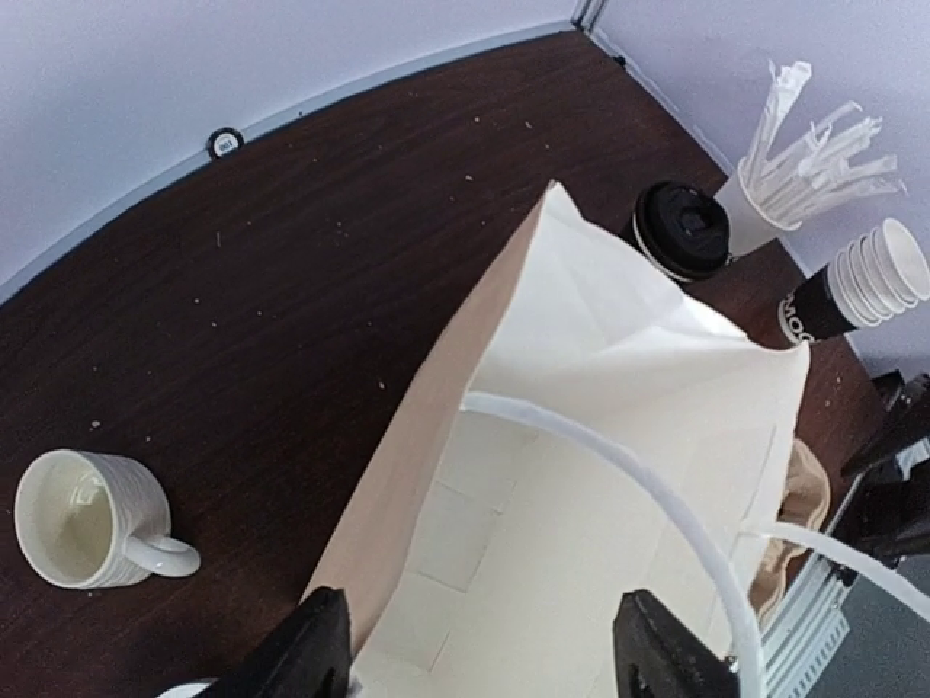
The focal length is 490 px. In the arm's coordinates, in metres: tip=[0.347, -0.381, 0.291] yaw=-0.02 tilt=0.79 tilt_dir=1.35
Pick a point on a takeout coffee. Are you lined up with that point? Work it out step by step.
Takeout coffee: pixel (683, 230)
Where the gripper would land if it went straight down: (411, 555)
Offset right in the picture ≈ 0.188 m
Offset up in the picture ≈ 0.234 m
Picture right, in the arm's axes = (cos(yaw), sin(yaw)) = (cos(-0.02), sin(-0.02)) = (1.000, -0.020)
Picture up, in the arm's axes = (-sin(yaw), cos(yaw)) = (0.020, 1.000)
Move = offset right × picture right + offset up × picture up = 0.188 × (1.000, -0.020) + 0.234 × (0.020, 1.000) = (0.193, 0.230) m
Target = tip + move = (0.347, -0.381) + (0.193, 0.230) = (0.540, -0.151) m
Distance to move = √(0.193² + 0.230²) = 0.300 m
Lined up (within 0.02 m)? 0.300 ≥ 0.02, so no
